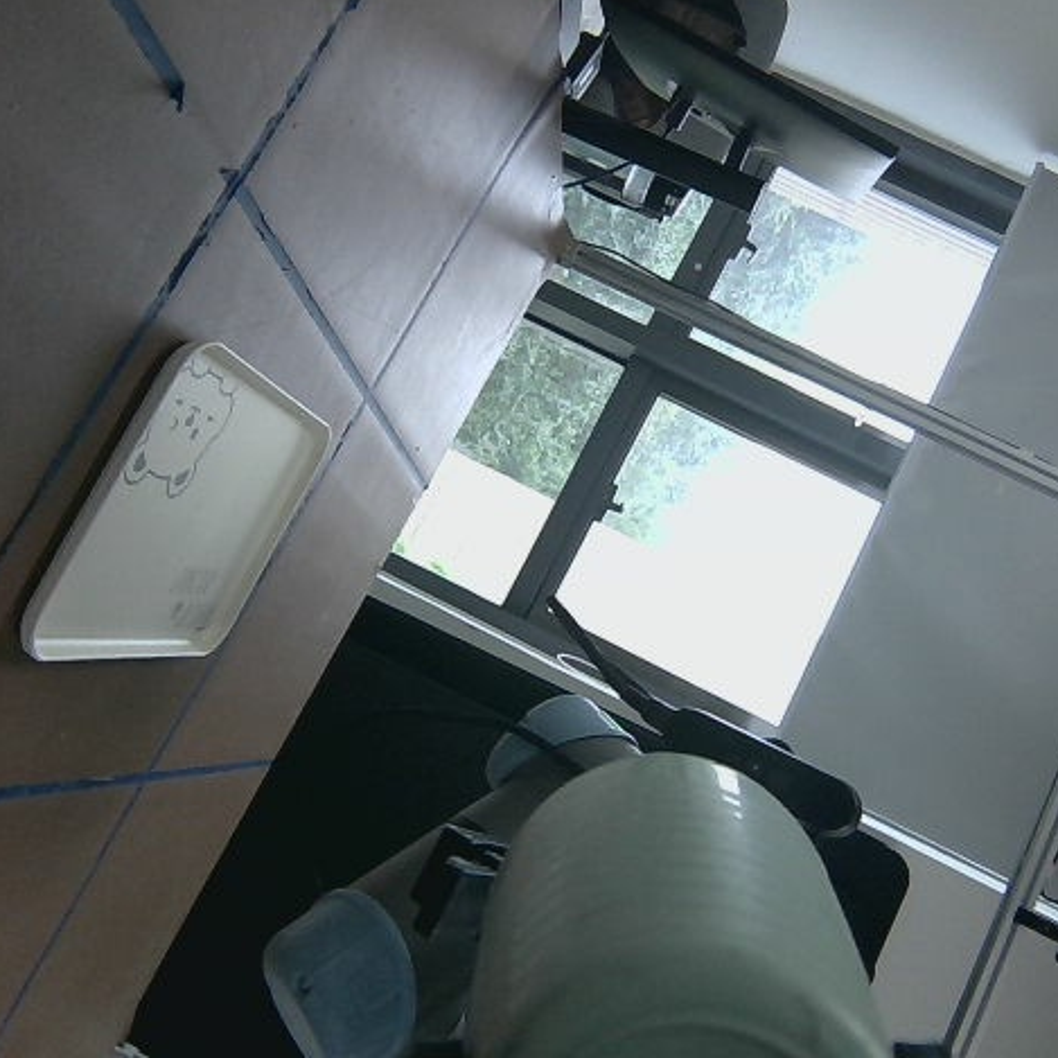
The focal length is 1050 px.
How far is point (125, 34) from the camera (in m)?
0.47
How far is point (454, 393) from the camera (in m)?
1.31
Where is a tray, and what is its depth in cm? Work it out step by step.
Pixel: (159, 562)
Endpoints: (106, 658), (262, 376)
Apparent span = √((262 - 106)² + (658 - 376)²) = 322 px
Real span ≈ 22.3 cm
Distance = focal length × real span / apparent span = 1050 × 22.3 / 322 = 72.7 cm
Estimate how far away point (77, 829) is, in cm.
83.1
